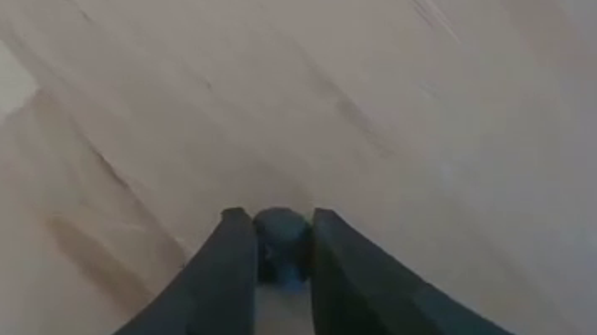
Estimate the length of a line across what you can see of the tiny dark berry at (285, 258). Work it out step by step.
True size: about 1.6 cm
Edges: (281, 209), (288, 289)
Size in the image = sqrt((288 - 281)^2 + (289 - 209)^2) = 80 px
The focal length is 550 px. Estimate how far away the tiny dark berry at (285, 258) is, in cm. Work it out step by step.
Depth = focal length * true size / size in the image = 550 * 1.6 / 80 = 11.0 cm
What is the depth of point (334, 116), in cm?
11.6
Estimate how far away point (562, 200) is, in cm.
11.2
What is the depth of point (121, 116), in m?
0.118
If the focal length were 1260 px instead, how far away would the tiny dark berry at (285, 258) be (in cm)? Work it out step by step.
Depth = focal length * true size / size in the image = 1260 * 1.6 / 80 = 25.2 cm
